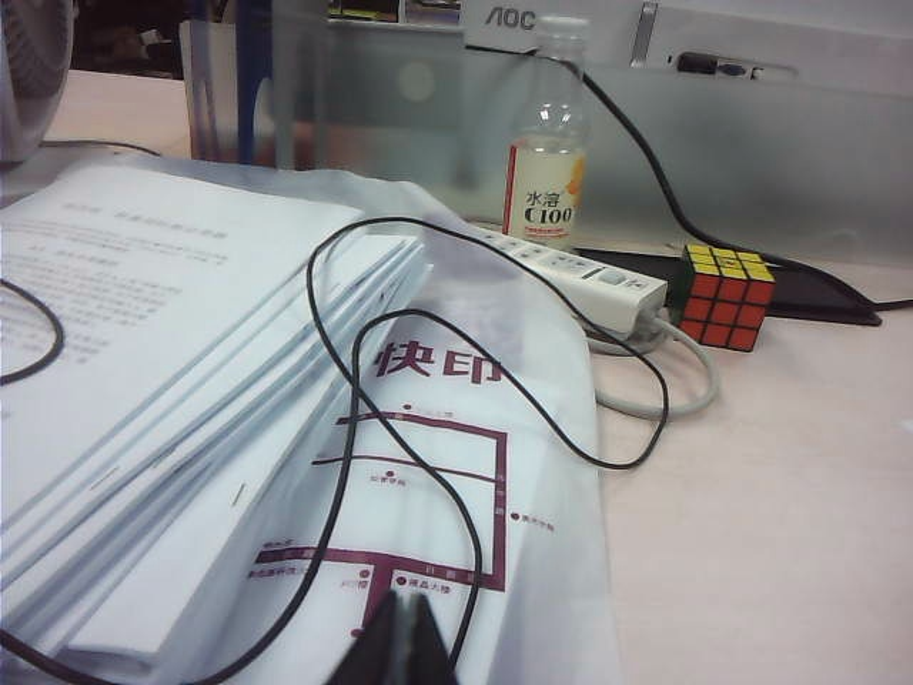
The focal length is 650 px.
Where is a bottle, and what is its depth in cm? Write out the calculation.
Pixel: (547, 160)
Endpoints: (517, 127), (584, 135)
Apparent size = sqrt((584 - 517)^2 + (135 - 127)^2) = 67 px
Real size ≈ 5.6 cm
Depth = focal length * real size / apparent size = 650 * 5.6 / 67 = 54.3 cm
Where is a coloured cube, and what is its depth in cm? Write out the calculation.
Pixel: (721, 293)
Endpoints: (713, 346), (728, 250)
Apparent size = sqrt((728 - 713)^2 + (346 - 250)^2) = 97 px
Real size ≈ 7.6 cm
Depth = focal length * real size / apparent size = 650 * 7.6 / 97 = 50.9 cm
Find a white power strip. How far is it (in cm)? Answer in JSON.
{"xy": [614, 296], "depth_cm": 45.6}
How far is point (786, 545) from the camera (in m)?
0.324
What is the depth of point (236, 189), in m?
0.444
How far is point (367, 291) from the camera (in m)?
0.350
